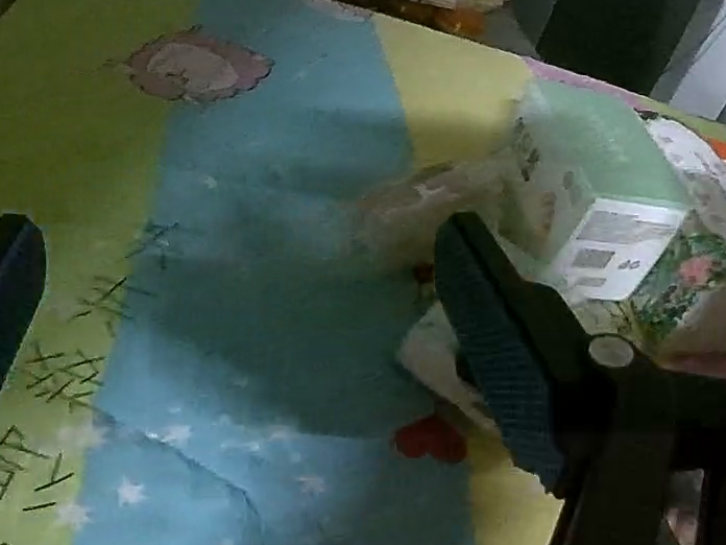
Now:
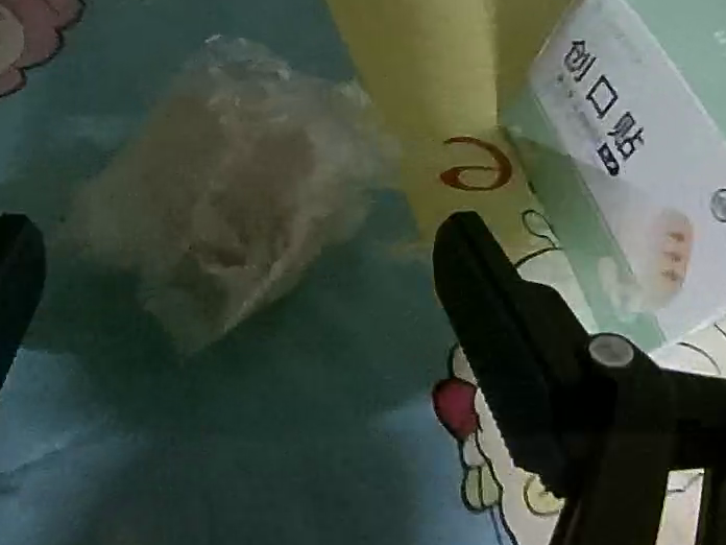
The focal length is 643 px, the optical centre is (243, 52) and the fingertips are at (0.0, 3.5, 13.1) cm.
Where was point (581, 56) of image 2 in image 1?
[524, 139]
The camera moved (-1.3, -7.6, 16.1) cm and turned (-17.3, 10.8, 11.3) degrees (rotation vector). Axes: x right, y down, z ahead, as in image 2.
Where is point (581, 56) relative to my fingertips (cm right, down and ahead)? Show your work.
Match in image 1: (524, 139)
Lens distortion: noticeable, but triangulation still works here
With the camera's turn undone = (524, 139) rotated by (17.3, -10.8, -11.3) degrees = (385, -98)
Shift in x = 385 - 581 = -196 px
Pixels from centre = 385 - 243 = 142 px
Depth = (focal length * move right - pixels from centre * move ahead) / shift = (643 * (-1.3) - 142 * 16.1) / (-196) = (-835.9 - 2286.2) / (-196) = -3122.1 / (-196) = 15.9 cm
Right of the camera ≈ 9.2 cm
Down from the camera ≈ 0.1 cm
From the fingertips = (right, down, depth) - fingertips = (9.2, 0.1, 15.9) - (0.0, 3.5, 13.1) = (9.2, -3.4, 2.8) cm
Is that point where the fingertips would close? no
